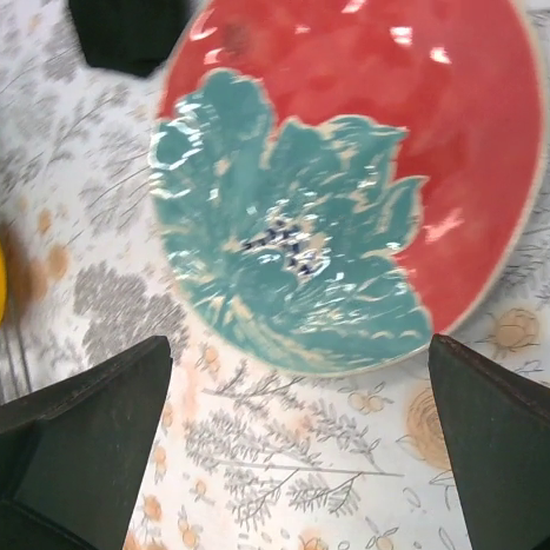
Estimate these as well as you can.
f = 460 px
Q: lateral offset of the small red floral plate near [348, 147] from the end effector's fingertips. Report lengths in centimeters. No need to be exact. Just the number. Use signs: + is right. -> 2
fingertips to the small red floral plate, forward component along the gripper's pointing direction only, in centimeters? No need to be exact. Just the number. -> 12
